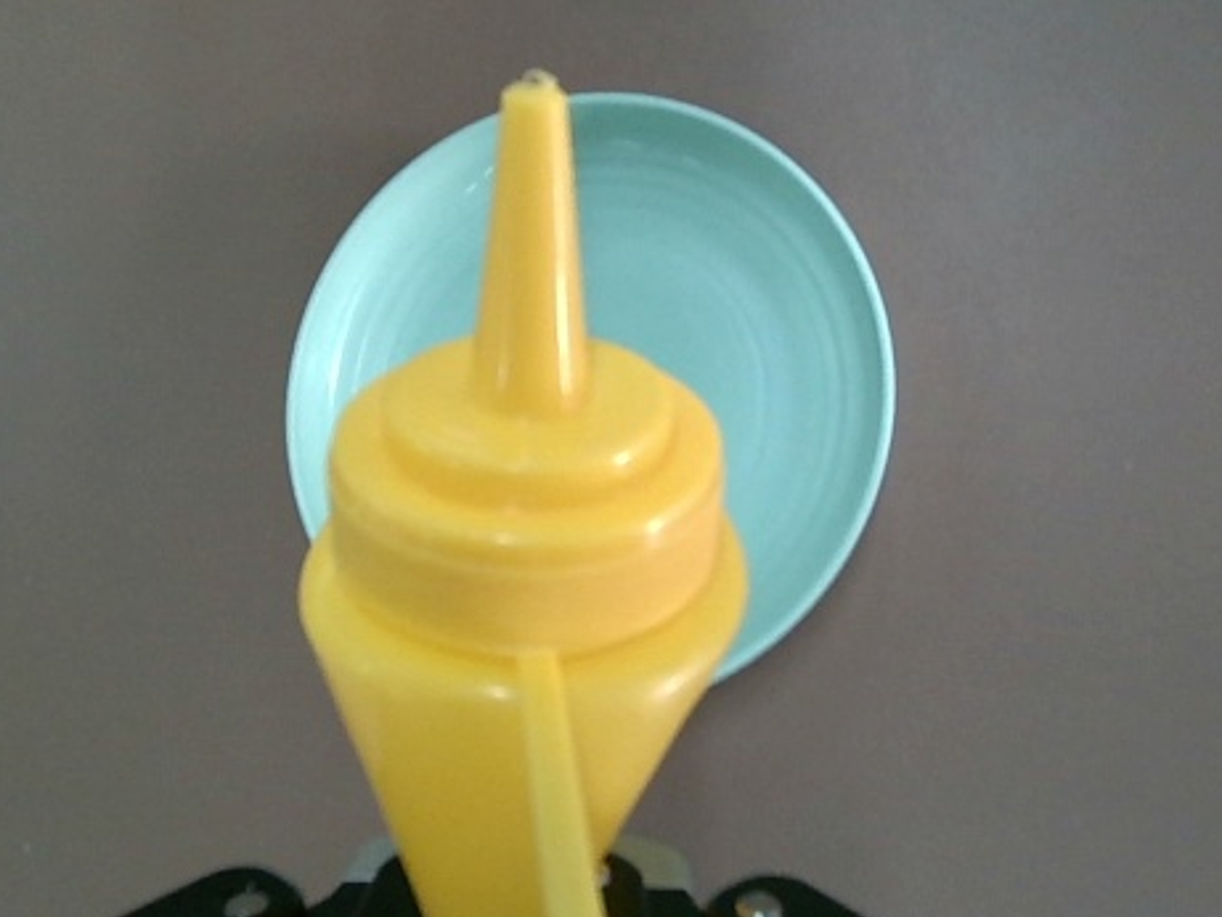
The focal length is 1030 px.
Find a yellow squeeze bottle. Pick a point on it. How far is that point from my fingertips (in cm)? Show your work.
Where the fingertips would meet: pixel (540, 799), depth ≈ 16.4 cm
Yellow squeeze bottle: pixel (523, 579), depth ≈ 8.5 cm
Forward = object depth - fingertip depth = 8.5 - 16.4 = -7.9 cm
Right of the fingertips ≈ 0.4 cm
Down from the fingertips ≈ -4.7 cm
Straight-line distance = sqrt(forward^2 + right^2 + down^2) = sqrt((-7.9)^2 + 0.4^2 + (-4.7)^2) = 9.2 cm
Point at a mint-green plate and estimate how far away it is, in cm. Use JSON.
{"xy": [727, 269], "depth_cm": 33.6}
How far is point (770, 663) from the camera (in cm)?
32.1
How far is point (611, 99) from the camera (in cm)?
33.4
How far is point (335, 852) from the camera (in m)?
0.35
